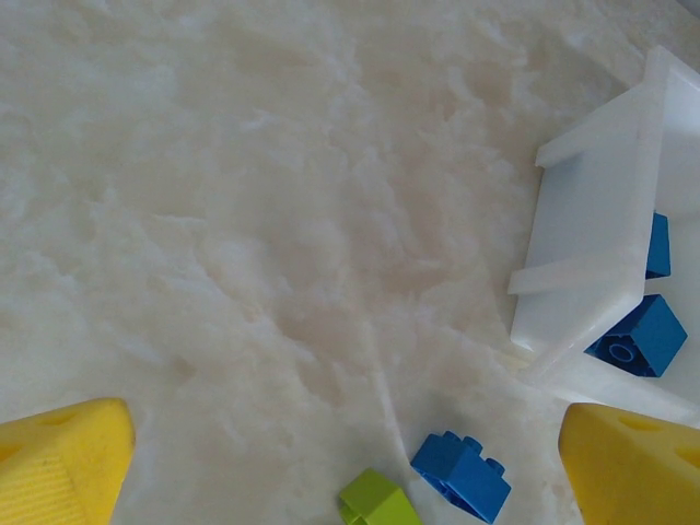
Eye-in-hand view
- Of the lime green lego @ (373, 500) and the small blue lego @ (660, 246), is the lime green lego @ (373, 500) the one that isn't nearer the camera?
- no
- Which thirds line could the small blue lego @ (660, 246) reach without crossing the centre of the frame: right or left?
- right
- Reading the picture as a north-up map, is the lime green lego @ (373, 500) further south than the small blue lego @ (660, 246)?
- yes
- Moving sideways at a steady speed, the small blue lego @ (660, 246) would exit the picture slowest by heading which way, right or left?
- left
